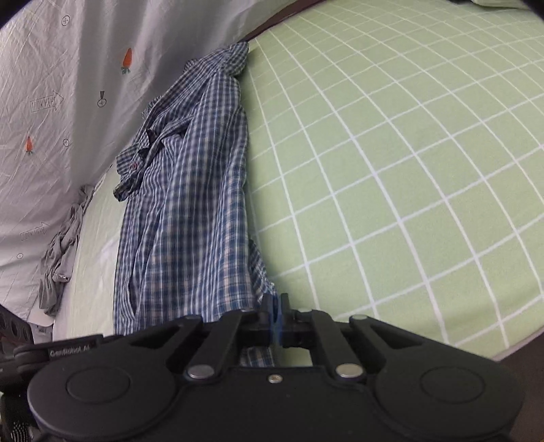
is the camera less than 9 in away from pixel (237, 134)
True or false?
False
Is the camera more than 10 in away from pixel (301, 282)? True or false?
False
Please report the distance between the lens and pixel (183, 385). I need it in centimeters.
5.0 cm
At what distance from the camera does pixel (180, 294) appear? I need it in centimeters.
24.7 cm
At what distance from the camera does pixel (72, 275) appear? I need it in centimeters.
56.3 cm
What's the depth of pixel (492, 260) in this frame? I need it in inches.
5.2 in
